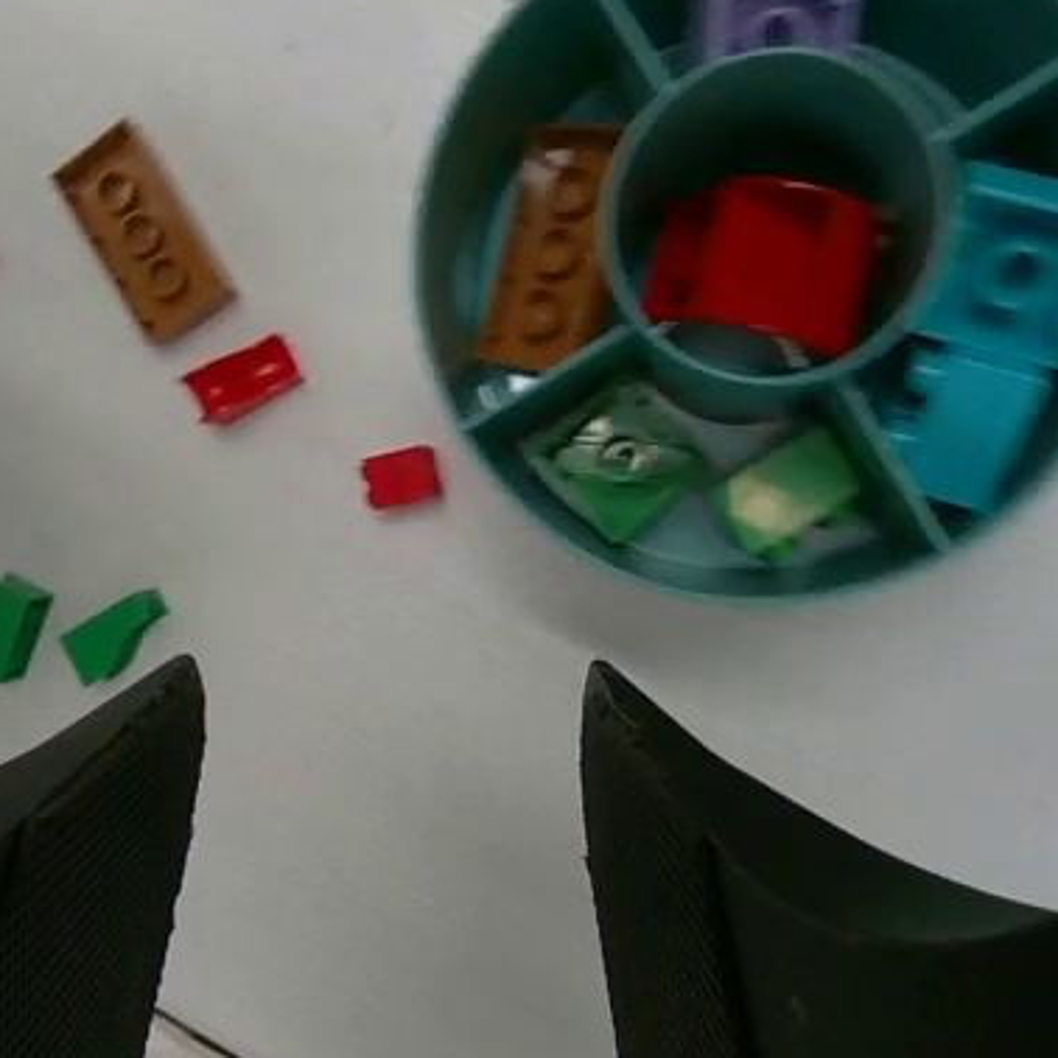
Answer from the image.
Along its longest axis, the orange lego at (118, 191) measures 2.7 in.
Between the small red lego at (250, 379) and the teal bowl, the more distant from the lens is the small red lego.
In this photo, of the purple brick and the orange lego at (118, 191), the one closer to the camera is the purple brick.
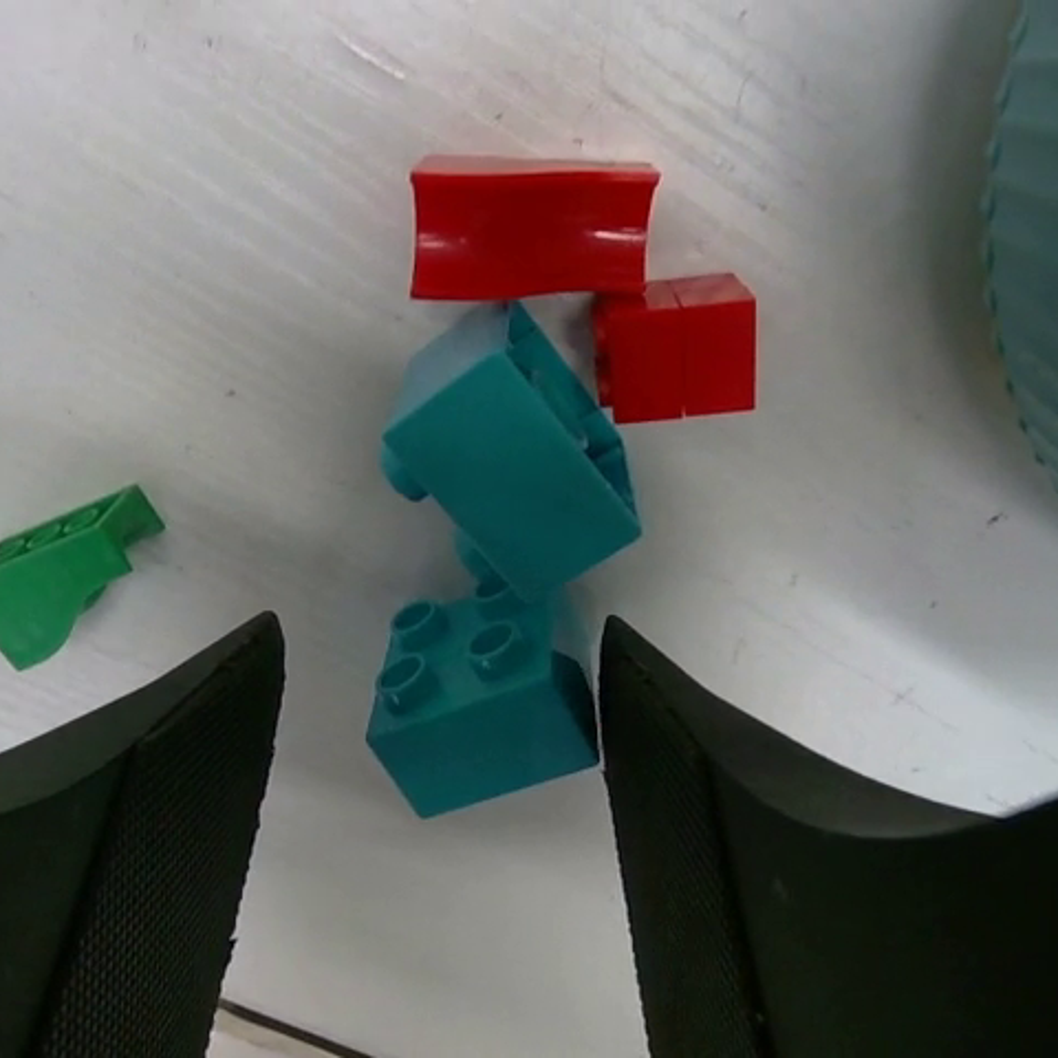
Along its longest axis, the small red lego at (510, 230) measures 1.2 in.
